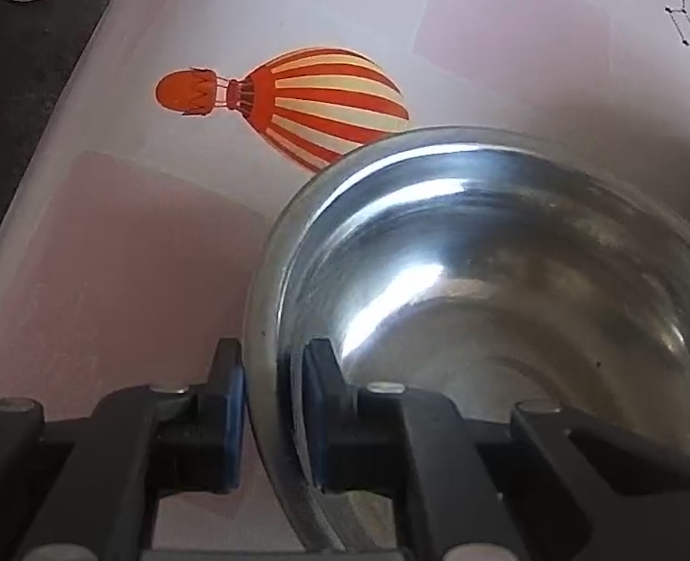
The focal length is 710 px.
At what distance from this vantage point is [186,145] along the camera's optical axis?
24.2 centimetres

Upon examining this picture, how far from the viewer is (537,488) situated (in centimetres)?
8.5

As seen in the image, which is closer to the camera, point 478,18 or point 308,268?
point 308,268

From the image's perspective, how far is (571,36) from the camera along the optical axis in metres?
0.331

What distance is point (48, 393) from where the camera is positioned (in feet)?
0.647

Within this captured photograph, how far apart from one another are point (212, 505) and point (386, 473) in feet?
0.365

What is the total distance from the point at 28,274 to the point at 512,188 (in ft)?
0.504

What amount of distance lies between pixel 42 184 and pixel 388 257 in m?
0.129

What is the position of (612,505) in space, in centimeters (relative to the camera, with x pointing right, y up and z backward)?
(2.9, -2.5, -7.2)

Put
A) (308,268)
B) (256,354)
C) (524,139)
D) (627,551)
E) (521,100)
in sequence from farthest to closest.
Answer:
(521,100)
(524,139)
(308,268)
(256,354)
(627,551)

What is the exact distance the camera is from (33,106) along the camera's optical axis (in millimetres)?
765

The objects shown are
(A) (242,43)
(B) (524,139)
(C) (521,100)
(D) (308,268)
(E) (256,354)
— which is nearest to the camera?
(E) (256,354)

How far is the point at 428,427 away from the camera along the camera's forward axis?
0.307 ft

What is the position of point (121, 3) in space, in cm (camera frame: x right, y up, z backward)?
(-9.7, 12.1, -28.5)

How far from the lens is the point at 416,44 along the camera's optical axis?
0.295 metres

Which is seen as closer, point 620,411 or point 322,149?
point 620,411

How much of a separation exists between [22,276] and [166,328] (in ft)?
0.174

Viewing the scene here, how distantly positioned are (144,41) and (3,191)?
1.777 feet

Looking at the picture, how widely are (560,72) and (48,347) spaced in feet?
0.828

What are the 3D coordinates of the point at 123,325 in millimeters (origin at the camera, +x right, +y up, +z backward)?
(-67, -15, -211)

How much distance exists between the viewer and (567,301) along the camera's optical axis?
207mm

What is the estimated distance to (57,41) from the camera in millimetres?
810

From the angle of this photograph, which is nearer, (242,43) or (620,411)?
(620,411)
